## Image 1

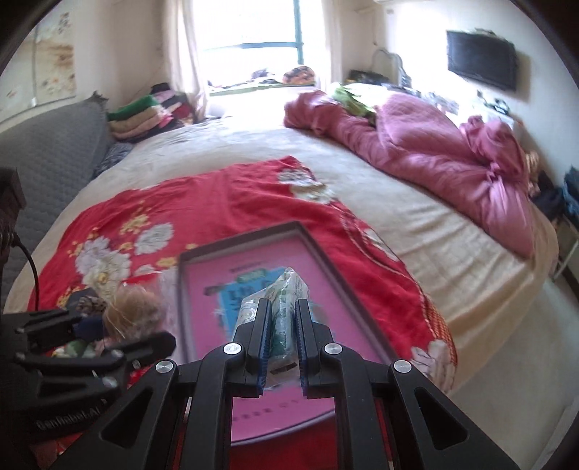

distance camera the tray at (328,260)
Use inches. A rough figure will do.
13 inches

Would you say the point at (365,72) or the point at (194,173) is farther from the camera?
The point at (365,72)

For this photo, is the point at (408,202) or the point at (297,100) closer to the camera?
The point at (408,202)

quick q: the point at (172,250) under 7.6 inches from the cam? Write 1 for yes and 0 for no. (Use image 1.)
0

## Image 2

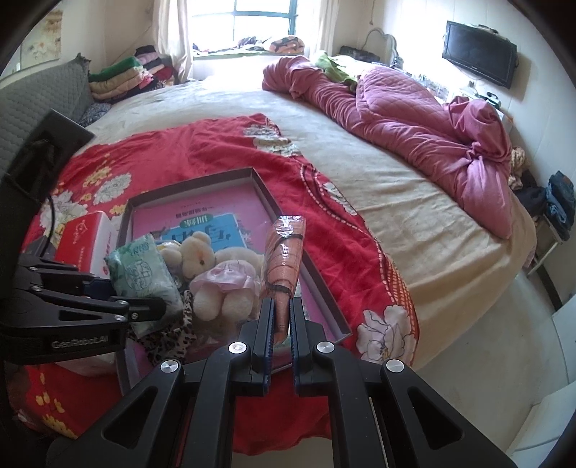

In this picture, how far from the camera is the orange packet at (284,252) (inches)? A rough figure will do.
6 inches

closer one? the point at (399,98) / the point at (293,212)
The point at (293,212)

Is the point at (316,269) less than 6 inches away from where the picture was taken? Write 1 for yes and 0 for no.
0

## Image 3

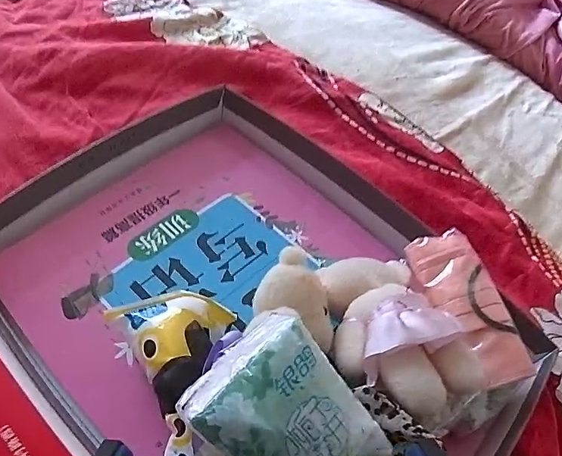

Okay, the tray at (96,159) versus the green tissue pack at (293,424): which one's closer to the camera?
The green tissue pack

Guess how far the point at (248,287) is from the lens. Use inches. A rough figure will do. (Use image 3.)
11 inches

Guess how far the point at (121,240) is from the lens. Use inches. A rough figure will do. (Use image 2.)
10 inches

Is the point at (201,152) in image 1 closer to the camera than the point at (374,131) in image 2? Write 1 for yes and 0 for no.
0

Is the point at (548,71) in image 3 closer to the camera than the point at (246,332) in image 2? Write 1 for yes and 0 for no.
0

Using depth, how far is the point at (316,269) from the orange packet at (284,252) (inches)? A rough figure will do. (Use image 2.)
4 inches

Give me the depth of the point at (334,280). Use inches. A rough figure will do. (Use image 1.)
13 inches

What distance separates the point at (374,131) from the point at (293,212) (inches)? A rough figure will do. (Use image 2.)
17 inches

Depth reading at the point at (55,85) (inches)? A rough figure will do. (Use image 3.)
14 inches

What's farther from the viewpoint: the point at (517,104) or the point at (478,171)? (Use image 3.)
The point at (517,104)

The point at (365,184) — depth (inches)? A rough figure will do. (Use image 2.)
16 inches

